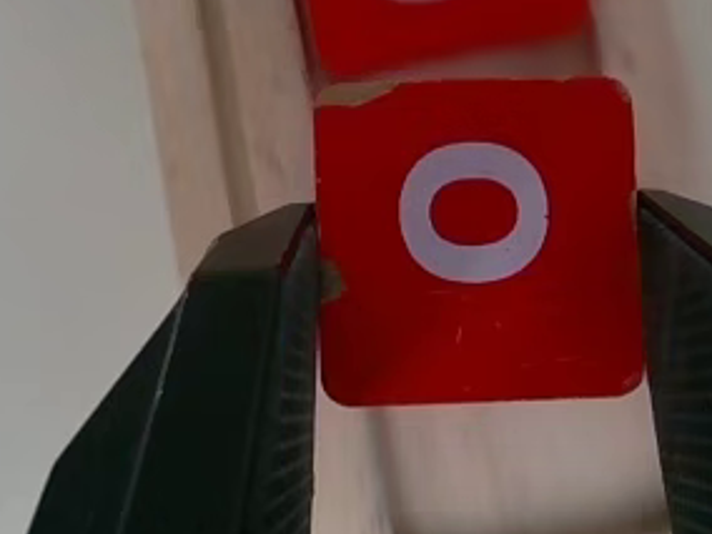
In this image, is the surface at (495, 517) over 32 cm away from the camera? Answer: No
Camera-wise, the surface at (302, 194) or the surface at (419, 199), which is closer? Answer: The surface at (419, 199)
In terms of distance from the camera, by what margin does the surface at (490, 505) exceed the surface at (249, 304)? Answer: Roughly 5.3 cm
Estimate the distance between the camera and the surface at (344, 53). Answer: Roughly 12.2 cm
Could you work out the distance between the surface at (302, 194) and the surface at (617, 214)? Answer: Roughly 4.5 cm
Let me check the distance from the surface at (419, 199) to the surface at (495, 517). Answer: Roughly 5.1 cm
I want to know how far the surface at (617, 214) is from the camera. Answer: Roughly 9.5 cm
